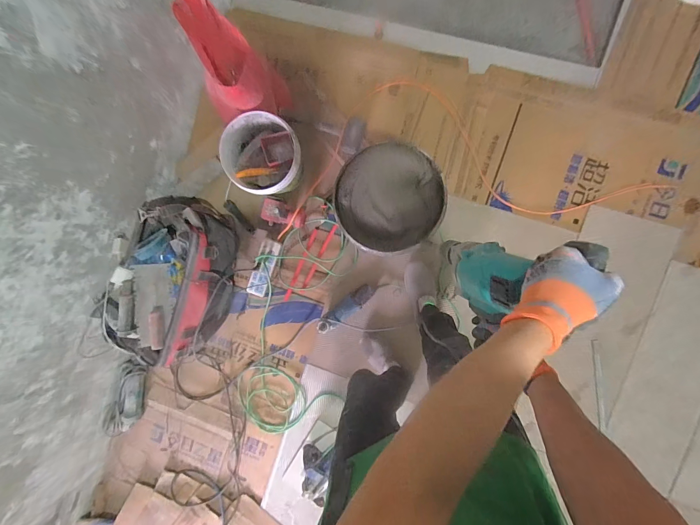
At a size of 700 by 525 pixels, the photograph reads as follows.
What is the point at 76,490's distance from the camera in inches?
48.26

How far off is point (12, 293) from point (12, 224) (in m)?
0.18

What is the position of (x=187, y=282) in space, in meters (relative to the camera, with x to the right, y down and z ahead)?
(-0.519, 0.063, 1.028)

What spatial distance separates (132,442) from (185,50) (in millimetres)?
1492

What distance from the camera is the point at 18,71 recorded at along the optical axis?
677 mm

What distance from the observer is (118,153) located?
964mm

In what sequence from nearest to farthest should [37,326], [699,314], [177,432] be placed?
[37,326], [699,314], [177,432]

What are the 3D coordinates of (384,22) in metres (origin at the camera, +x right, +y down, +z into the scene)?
(0.124, -0.867, 1.168)

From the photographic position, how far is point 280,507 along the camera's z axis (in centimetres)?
124.5

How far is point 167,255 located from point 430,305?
87.3 centimetres

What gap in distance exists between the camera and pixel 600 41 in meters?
1.08

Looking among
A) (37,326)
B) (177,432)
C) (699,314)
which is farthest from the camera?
(177,432)

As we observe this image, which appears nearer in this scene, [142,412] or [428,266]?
[428,266]

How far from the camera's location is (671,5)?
3.365 feet

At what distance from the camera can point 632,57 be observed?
1.05 meters

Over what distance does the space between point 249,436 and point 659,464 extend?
4.836 feet

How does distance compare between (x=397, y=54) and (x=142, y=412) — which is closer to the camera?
(x=397, y=54)

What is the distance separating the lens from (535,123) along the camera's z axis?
1.11 meters

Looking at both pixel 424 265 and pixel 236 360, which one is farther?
pixel 236 360

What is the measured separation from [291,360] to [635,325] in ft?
4.10

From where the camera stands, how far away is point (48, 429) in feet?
3.42

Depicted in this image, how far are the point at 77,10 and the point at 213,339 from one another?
1.04 meters

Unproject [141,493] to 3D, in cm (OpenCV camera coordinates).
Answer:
(-84.9, 94.3, 131.7)
